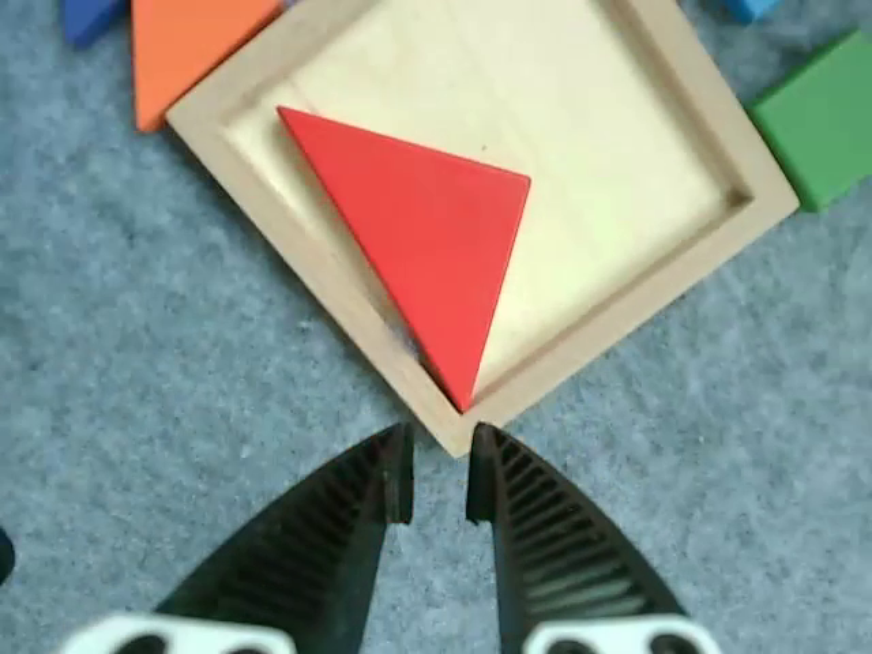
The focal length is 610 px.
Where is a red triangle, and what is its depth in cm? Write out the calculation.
Location: (424, 239)
Opposite edges: (368, 260), (518, 173)
Size in pixels = √((518 − 368)² + (260 − 173)²) = 173 px
Real size ≈ 4.5 cm
Distance from the camera = focal length × real size / size in pixels = 610 × 4.5 / 173 = 15.9 cm
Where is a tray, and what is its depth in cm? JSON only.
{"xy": [627, 304], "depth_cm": 16.8}
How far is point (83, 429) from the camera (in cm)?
17.6
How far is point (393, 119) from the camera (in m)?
0.161
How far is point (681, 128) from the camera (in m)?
0.165
